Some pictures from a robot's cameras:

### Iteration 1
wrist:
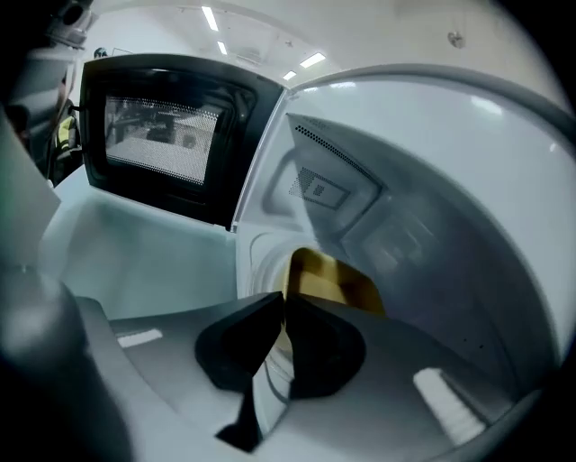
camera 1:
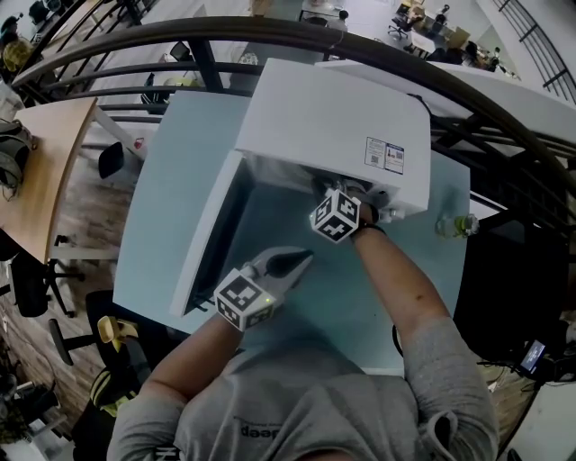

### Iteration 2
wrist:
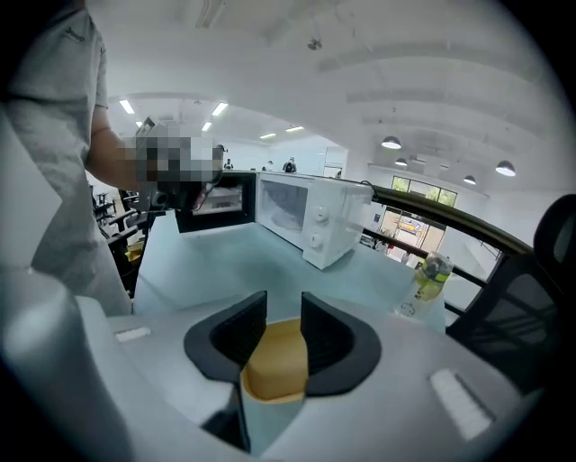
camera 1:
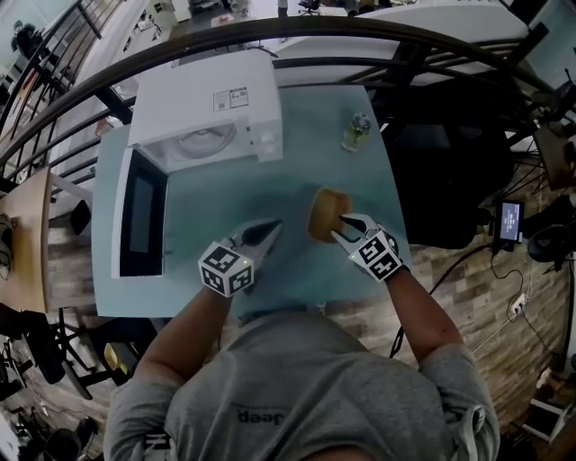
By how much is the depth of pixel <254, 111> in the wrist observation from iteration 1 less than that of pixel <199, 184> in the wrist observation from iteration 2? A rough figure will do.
5 centimetres

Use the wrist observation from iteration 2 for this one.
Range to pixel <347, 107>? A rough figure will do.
Approx. 339 centimetres

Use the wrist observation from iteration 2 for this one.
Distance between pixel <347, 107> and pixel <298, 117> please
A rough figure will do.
Approx. 222 centimetres

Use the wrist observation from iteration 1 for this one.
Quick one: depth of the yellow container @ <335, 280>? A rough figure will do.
Approx. 18 centimetres

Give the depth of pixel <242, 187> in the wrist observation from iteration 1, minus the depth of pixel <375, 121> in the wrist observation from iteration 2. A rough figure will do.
-349 centimetres

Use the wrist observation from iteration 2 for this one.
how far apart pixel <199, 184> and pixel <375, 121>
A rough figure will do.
Approx. 618 centimetres

